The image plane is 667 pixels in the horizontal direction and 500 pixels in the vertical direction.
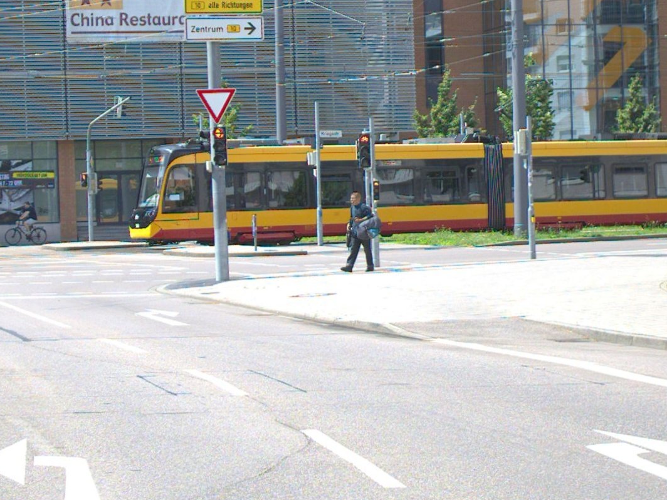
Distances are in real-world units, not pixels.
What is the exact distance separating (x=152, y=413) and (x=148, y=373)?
13.8ft

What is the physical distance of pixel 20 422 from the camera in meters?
15.8

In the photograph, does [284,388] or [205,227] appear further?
[205,227]

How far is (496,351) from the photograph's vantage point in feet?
77.8

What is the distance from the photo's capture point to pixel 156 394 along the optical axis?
18155 millimetres

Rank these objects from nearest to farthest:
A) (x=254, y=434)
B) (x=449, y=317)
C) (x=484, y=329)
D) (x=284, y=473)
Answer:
1. (x=284, y=473)
2. (x=254, y=434)
3. (x=484, y=329)
4. (x=449, y=317)

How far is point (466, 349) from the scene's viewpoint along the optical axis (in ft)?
79.2

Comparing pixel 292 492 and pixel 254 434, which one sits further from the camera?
pixel 254 434

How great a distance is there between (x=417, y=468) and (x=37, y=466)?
7.56ft

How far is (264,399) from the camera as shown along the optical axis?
17658 millimetres

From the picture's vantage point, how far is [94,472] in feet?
41.6

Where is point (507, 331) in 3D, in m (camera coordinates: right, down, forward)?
(2.16, 1.00, 26.73)

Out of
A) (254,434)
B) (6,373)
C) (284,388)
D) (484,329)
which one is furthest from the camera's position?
(484,329)

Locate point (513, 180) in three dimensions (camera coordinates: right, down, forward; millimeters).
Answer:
(6297, -2407, 75141)

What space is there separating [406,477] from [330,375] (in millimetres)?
7916

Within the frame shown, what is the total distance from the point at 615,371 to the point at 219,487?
898 centimetres

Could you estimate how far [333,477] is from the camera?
1232 centimetres

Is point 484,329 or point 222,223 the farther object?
point 222,223

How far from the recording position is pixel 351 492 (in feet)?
38.2

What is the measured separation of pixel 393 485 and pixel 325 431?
9.61 ft

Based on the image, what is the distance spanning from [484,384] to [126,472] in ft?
22.3

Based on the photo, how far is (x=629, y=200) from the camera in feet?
253

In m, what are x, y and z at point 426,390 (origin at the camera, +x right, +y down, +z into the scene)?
(0.80, 1.20, 18.46)
